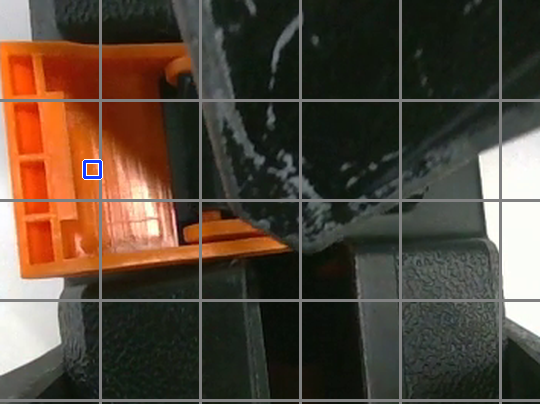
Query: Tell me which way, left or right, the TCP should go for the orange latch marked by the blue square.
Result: Left.
